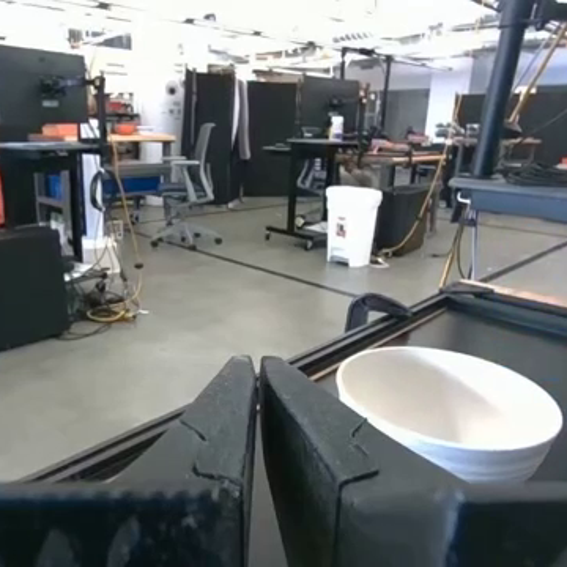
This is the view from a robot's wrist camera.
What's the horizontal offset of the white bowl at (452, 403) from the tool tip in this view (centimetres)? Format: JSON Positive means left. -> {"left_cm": -18}
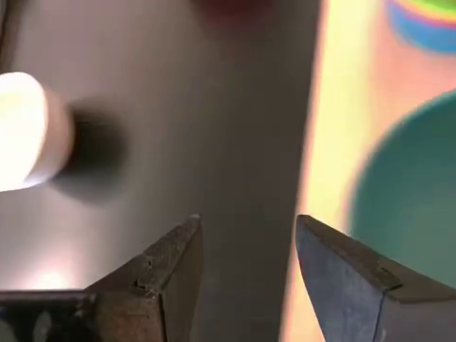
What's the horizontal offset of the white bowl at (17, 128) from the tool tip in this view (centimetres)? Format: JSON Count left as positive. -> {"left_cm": 30}
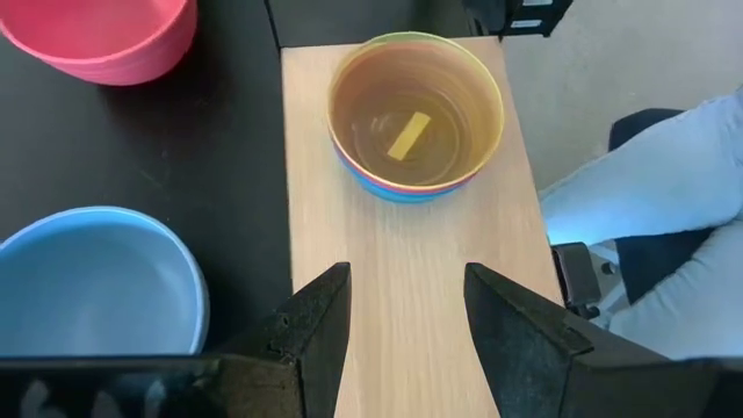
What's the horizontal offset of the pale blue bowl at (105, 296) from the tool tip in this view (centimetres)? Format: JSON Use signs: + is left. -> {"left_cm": 22}
